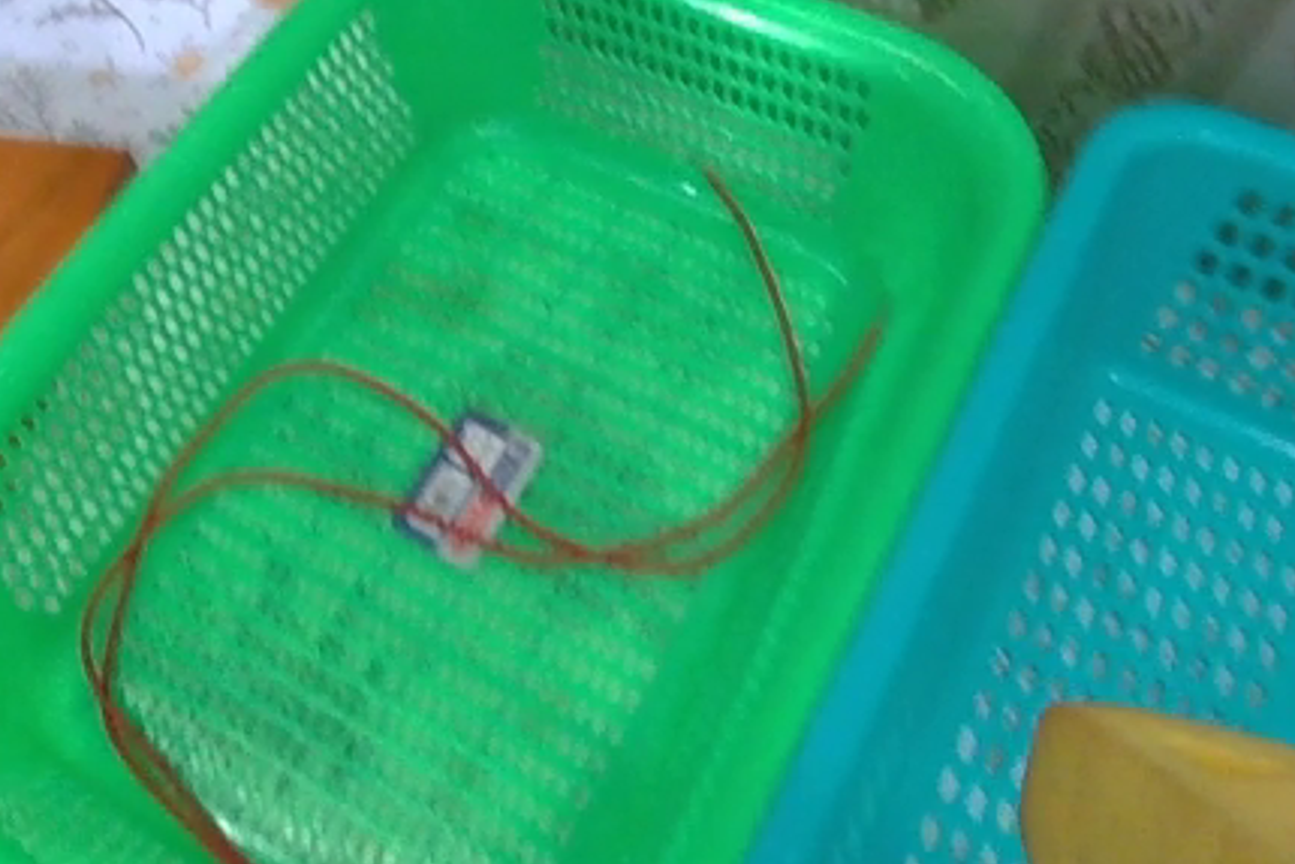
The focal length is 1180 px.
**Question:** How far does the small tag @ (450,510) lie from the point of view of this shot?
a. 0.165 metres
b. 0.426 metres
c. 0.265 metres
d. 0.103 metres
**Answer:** b.

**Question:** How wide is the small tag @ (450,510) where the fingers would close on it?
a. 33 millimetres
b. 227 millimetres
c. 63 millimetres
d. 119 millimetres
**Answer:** a.

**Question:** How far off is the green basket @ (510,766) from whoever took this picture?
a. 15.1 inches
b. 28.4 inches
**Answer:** a.

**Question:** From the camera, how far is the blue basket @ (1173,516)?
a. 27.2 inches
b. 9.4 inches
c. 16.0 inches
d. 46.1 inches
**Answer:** c.

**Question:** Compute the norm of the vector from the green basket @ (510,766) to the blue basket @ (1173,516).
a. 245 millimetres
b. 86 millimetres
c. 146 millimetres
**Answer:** a.

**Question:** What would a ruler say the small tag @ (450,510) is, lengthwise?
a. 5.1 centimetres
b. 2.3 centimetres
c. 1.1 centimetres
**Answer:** a.

